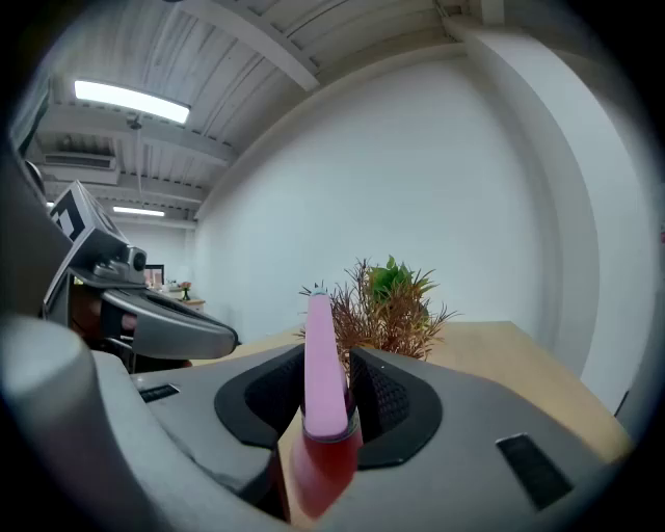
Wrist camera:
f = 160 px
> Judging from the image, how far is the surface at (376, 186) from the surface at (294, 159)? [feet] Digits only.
3.0
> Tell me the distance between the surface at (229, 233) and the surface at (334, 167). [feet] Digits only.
5.9
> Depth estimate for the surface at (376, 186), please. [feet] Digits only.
3.0
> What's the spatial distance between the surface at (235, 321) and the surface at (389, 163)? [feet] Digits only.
8.2
